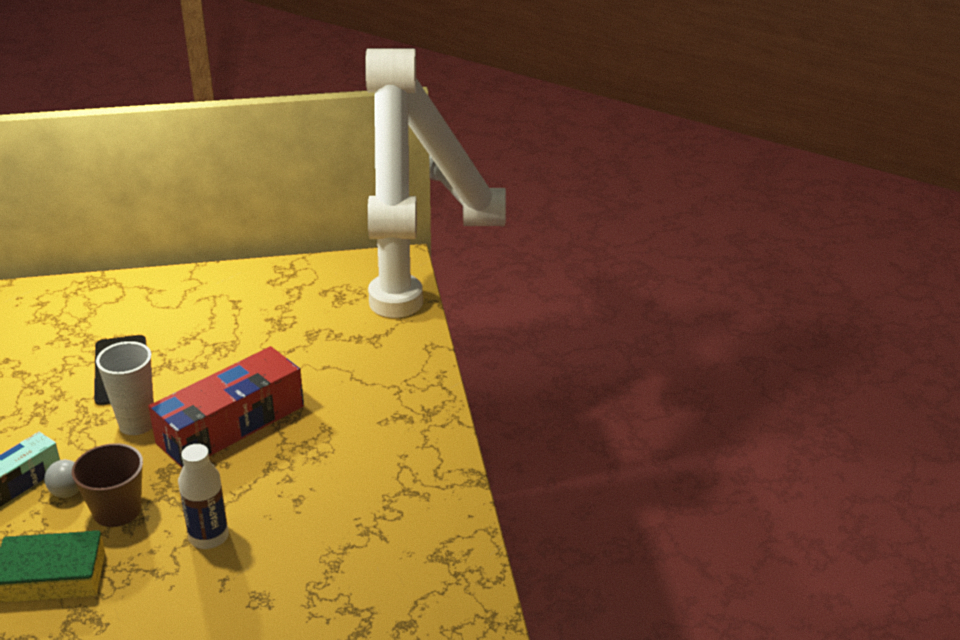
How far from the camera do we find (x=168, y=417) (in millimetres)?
1618

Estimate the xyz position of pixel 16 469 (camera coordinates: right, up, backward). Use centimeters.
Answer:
(-58.8, -19.0, -157.5)

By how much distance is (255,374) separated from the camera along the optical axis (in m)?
1.693

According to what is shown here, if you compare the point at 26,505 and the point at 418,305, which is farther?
the point at 418,305

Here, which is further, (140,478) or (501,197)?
(501,197)

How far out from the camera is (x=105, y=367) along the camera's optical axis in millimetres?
1664

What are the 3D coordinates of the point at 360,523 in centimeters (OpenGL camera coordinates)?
(-15.0, -25.6, -155.8)

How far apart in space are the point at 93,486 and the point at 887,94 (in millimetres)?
2700

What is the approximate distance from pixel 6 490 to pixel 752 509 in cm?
148.0

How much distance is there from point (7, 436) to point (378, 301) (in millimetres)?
566

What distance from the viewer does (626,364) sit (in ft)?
9.455

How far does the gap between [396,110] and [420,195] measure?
284 mm

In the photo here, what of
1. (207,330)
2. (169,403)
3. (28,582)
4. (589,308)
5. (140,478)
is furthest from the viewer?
(589,308)

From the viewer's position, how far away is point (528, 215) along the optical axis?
11.261ft

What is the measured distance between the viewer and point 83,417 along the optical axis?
172.3 cm

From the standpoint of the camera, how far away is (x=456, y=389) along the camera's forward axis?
5.838ft

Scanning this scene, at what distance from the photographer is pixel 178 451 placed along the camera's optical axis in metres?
1.622
